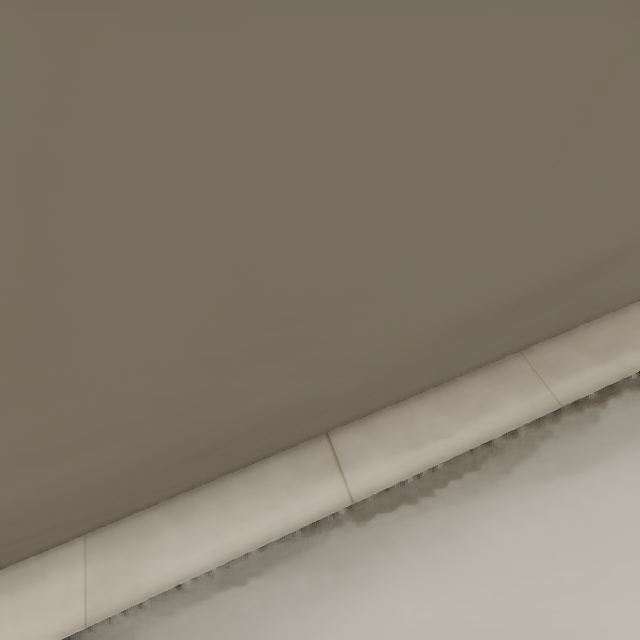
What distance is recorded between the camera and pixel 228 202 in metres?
0.108

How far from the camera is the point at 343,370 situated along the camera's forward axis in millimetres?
345

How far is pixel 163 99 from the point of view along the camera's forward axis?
0.249ft

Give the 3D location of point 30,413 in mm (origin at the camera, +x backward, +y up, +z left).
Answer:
(-175, -56, 173)

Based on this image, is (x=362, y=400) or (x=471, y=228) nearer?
(x=471, y=228)

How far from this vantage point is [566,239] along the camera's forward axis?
261mm

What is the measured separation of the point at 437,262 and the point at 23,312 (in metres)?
0.222

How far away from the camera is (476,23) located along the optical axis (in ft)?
0.290

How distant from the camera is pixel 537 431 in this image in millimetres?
558

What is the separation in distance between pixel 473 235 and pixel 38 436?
32.6cm

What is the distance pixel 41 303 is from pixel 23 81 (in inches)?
3.15

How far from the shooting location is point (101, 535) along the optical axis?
2.223 ft

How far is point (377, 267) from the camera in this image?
0.600 feet

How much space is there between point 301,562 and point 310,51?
1.529ft

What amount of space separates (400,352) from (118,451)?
325 millimetres

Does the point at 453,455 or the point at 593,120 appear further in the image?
the point at 453,455

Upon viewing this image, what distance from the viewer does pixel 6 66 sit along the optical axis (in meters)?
0.062

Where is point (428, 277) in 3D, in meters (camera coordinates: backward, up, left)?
(-0.222, 0.032, -0.082)

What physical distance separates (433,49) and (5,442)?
309mm

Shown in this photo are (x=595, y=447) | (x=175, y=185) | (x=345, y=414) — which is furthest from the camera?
(x=345, y=414)

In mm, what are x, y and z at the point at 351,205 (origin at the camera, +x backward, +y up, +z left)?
(-131, 51, -14)

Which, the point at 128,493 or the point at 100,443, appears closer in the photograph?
the point at 100,443

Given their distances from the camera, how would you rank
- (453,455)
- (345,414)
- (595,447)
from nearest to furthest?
(595,447), (345,414), (453,455)
